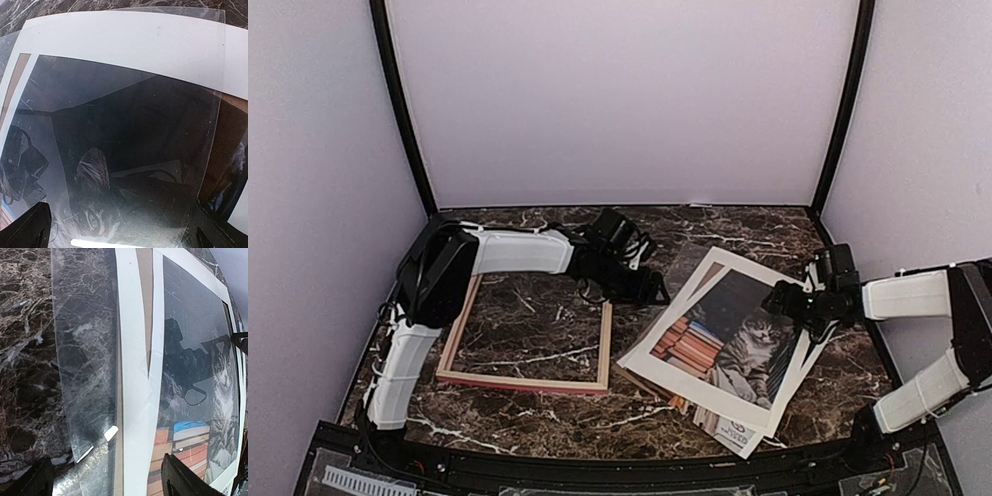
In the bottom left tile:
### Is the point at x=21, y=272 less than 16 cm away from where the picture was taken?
yes

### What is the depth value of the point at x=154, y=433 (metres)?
~0.141 m

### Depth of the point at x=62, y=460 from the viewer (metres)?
~0.097 m

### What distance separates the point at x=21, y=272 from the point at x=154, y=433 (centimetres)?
~15.7 cm

